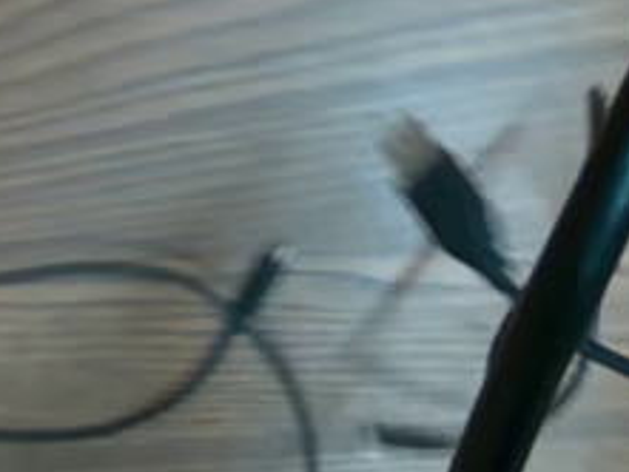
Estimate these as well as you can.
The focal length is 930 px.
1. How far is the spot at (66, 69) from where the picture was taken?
38.7 centimeters
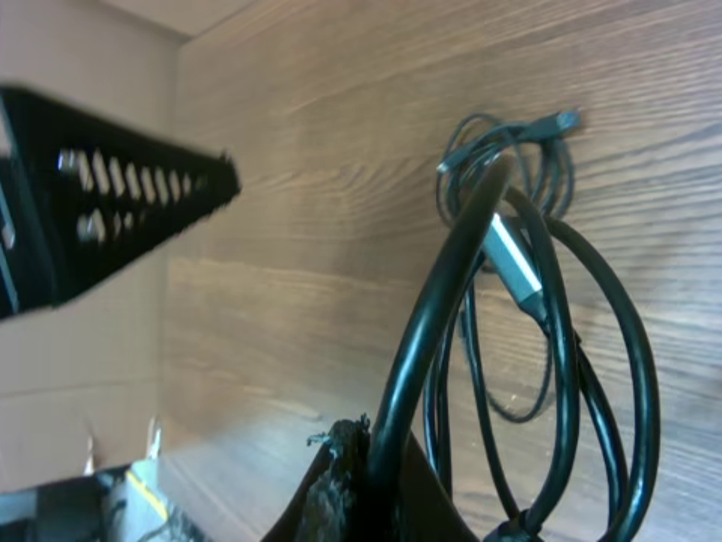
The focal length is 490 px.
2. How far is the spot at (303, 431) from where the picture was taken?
59.3 centimeters
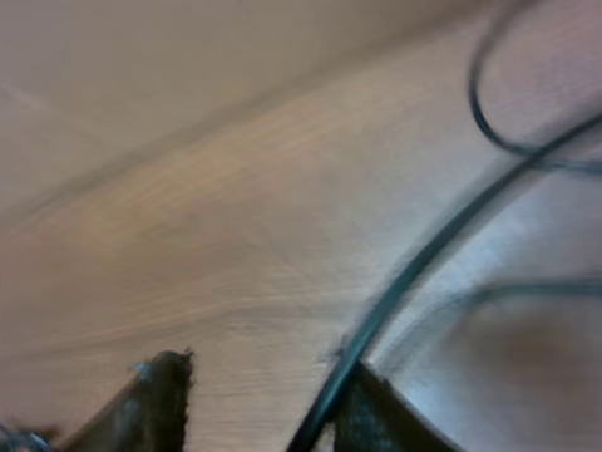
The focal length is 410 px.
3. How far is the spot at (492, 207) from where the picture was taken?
23.9 centimeters
